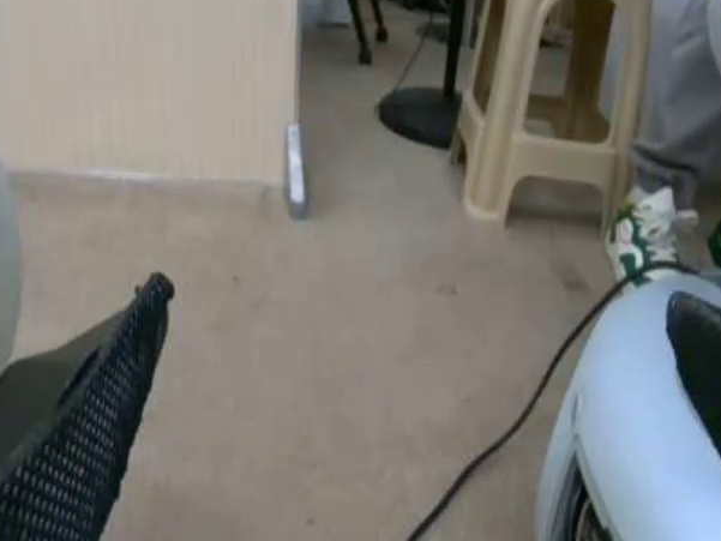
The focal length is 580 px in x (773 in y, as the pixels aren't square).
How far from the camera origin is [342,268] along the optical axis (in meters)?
1.05

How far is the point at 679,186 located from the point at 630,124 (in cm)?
15.6

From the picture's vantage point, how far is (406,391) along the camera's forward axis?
2.643 feet

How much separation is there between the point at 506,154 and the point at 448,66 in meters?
0.54

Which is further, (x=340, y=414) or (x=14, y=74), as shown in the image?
(x=14, y=74)

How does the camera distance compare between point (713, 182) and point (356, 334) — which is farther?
point (713, 182)

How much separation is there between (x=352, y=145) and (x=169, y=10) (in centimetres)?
53.2

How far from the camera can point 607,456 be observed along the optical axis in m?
0.43

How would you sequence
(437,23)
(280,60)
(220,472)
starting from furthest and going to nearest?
(437,23), (280,60), (220,472)

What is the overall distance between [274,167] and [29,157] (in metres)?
0.48

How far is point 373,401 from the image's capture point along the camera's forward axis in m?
0.78

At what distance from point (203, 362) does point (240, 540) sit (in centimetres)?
25.9

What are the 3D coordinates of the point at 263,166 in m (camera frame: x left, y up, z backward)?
(0.203, 0.164, -1.258)

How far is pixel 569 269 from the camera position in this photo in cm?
113.2

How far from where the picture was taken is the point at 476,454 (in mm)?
721

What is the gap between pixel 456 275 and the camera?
1068 mm

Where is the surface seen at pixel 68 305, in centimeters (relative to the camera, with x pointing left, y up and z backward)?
(43.1, -3.9, -87.7)

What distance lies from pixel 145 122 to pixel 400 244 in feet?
1.77

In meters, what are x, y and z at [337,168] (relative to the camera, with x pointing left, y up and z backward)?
(0.052, 0.177, -1.388)

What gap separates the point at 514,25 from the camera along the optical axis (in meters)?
1.15

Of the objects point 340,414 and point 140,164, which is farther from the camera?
point 140,164

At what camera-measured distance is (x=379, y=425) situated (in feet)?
2.45

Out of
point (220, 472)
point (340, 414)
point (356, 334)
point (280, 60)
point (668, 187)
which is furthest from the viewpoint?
point (280, 60)
